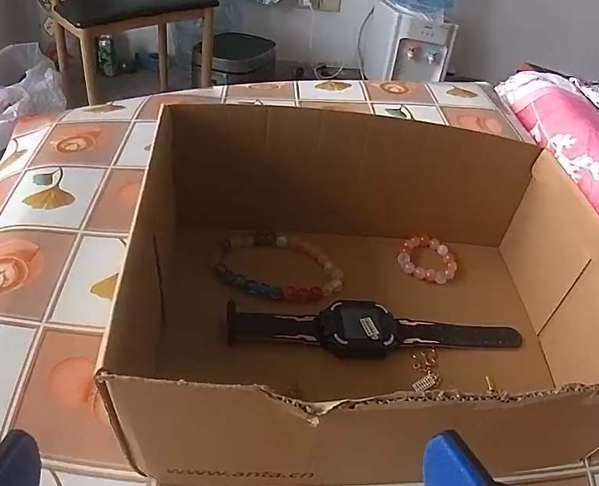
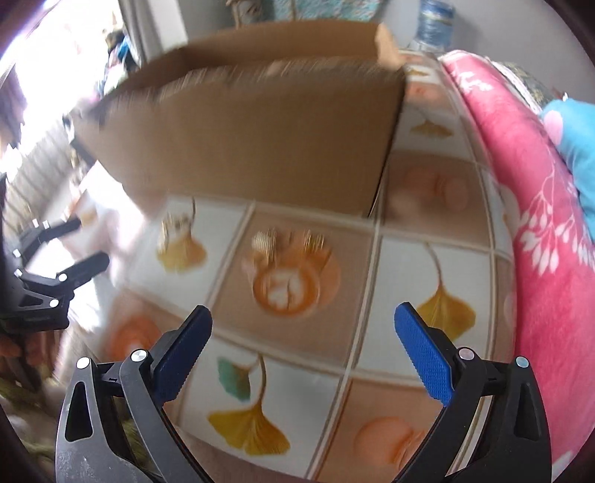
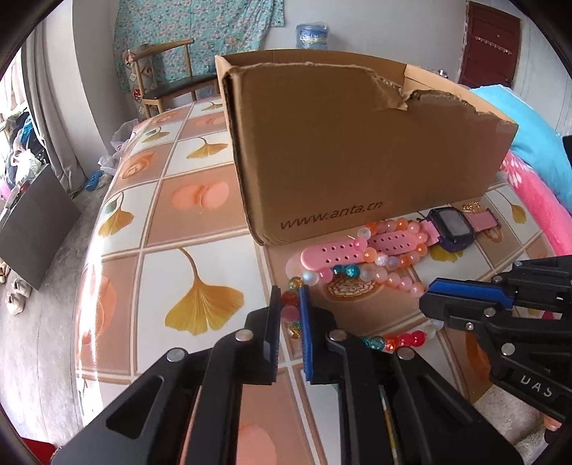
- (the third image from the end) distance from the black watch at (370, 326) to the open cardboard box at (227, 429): 5.8 inches
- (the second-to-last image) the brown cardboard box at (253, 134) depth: 4.3 inches
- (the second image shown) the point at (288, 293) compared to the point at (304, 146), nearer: the point at (304, 146)
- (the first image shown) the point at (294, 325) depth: 11.8 inches
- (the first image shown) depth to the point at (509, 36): 70.5 inches
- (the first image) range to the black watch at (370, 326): 11.8 inches
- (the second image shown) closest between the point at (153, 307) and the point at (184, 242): the point at (153, 307)
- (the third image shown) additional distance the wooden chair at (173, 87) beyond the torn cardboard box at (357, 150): 28.8 inches
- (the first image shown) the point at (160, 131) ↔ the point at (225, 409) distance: 7.2 inches
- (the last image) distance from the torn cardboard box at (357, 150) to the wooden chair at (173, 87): 48.3 inches
